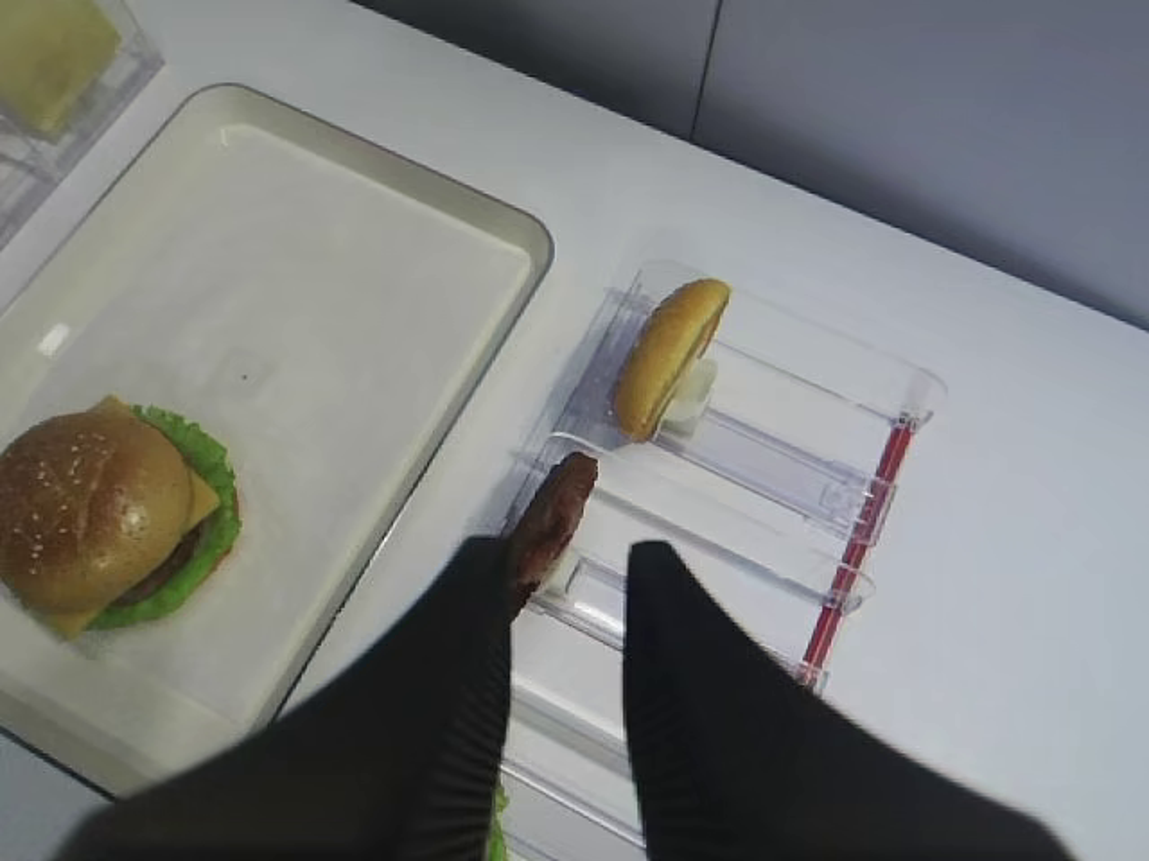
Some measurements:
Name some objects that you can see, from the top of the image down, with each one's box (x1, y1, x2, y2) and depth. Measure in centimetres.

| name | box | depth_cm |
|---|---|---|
| clear plastic container | [0, 0, 162, 248] | 55.8 |
| yellow cheese slice | [0, 0, 120, 136] | 53.5 |
| beige tray | [0, 86, 553, 791] | 52.3 |
| clear plastic container | [481, 262, 944, 859] | 49.0 |
| hamburger | [614, 278, 731, 441] | 41.6 |
| hamburger | [0, 396, 241, 639] | 39.3 |
| green lettuce | [90, 405, 242, 630] | 46.0 |
| yellow cheese slice | [185, 470, 221, 533] | 42.9 |
| yellow cheese slice | [41, 606, 104, 640] | 40.7 |

